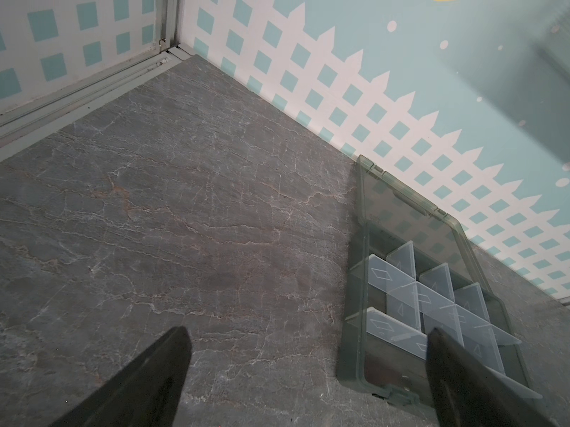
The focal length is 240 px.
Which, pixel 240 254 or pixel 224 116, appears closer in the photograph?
pixel 240 254

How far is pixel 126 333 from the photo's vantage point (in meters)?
0.21

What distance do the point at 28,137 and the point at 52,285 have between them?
0.15 metres

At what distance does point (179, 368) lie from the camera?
9.5 cm

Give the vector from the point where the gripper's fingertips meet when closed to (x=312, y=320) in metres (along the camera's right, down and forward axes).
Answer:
(0.027, 0.071, 0.189)

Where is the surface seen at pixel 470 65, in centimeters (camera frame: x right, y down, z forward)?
(31.3, -23.4, 37.0)

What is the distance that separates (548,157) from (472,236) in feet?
0.76

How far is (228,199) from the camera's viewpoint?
1.052ft

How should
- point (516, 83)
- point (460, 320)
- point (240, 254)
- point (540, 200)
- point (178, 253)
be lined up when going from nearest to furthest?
1. point (178, 253)
2. point (240, 254)
3. point (460, 320)
4. point (516, 83)
5. point (540, 200)

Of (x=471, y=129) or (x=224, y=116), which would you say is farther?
(x=471, y=129)

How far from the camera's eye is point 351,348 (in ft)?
0.83

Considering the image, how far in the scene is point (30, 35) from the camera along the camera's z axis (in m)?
0.29

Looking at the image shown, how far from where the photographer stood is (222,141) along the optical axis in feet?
1.21

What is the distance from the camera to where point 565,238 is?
520 millimetres

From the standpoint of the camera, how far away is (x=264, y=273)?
0.29 meters

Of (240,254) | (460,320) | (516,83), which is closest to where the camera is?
(240,254)

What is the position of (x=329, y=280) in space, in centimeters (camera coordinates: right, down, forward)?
(6.2, 8.5, 32.2)

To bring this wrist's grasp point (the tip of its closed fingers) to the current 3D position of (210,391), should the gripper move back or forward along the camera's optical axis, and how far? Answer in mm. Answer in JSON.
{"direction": "forward", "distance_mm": 120}

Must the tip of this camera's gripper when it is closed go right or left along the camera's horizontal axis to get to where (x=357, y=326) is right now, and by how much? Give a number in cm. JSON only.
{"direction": "right", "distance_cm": 7.3}

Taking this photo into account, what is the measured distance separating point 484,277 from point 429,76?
1.217ft

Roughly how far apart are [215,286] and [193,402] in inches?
3.54

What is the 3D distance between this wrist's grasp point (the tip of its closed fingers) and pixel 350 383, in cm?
18.9

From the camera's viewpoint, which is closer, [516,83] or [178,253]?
[178,253]

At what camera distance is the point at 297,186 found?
38.9 centimetres

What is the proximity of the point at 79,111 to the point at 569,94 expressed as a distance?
720mm

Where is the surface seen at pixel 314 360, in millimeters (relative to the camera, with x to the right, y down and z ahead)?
(34, 150, 263)

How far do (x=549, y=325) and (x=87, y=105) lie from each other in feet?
3.13
